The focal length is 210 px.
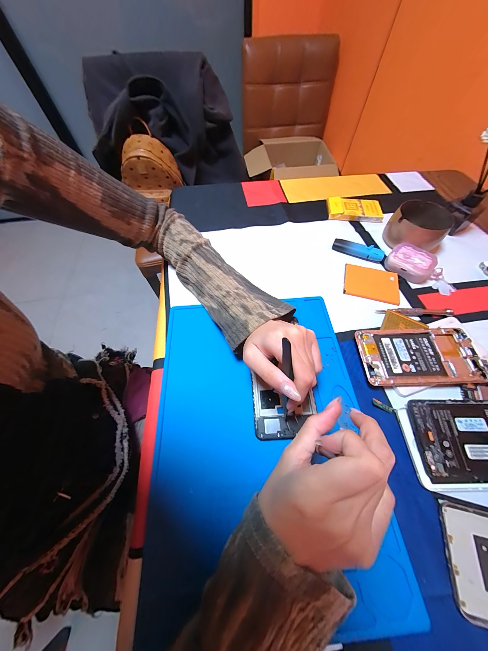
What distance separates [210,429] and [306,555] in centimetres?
13.3

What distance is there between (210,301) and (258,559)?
25.1cm

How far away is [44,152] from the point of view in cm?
18.5

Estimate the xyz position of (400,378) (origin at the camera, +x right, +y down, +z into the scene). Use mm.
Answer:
(184, 62, 246)

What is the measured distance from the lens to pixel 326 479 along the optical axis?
0.12 meters

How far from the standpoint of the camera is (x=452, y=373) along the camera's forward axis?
0.812 ft

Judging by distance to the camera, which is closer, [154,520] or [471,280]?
[154,520]

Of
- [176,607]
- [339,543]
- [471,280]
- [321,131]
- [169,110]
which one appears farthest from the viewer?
[321,131]

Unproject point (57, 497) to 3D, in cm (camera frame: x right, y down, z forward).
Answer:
(-24.7, 22.7, 27.7)

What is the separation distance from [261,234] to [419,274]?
27.9cm

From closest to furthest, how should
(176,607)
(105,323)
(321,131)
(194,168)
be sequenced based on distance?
(176,607) < (194,168) < (321,131) < (105,323)

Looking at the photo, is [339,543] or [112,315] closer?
[339,543]

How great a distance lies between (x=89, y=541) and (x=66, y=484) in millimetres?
102

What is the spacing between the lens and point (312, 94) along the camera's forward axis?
93.0 cm

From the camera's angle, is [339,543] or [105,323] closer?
[339,543]

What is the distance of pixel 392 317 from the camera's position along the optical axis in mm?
292

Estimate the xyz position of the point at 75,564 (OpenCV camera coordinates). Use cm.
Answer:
(-23.9, 33.8, 29.7)

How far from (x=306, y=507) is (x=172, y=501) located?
5.90 inches

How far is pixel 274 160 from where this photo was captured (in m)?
1.01

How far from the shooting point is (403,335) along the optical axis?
271 mm

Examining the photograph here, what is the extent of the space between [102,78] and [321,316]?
107.9 cm

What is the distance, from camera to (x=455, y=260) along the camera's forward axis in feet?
1.19

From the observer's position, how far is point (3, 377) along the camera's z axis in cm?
20.8
